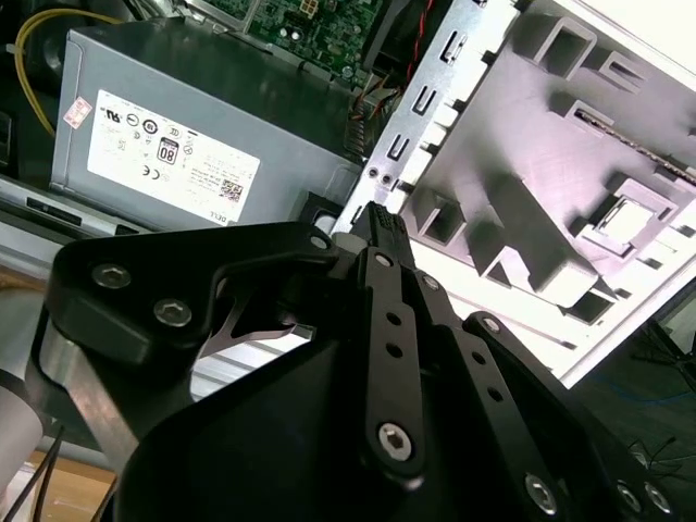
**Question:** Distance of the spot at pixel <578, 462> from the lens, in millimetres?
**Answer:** 84 millimetres

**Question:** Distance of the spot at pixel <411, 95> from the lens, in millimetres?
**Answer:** 174 millimetres

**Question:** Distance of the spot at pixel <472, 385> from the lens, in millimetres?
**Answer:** 83 millimetres

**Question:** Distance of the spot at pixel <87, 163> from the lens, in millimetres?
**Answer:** 210 millimetres

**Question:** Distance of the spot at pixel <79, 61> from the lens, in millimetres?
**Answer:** 186 millimetres

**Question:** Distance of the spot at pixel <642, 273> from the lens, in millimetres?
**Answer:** 419 millimetres

